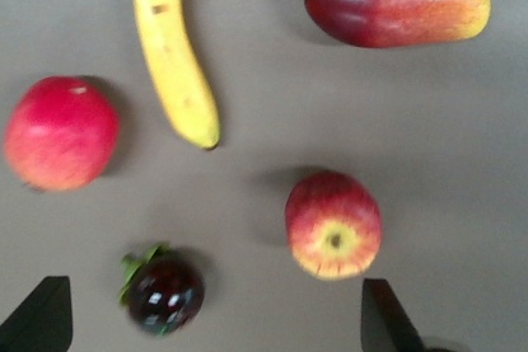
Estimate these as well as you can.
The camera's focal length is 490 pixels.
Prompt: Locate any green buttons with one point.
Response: No green buttons in view, so I can't say.

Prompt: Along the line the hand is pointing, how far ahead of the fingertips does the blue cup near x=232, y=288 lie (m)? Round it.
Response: I don't see the blue cup anywhere in the frame.

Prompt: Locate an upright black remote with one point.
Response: This photo doesn't show any upright black remote.

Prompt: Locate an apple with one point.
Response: x=333, y=224

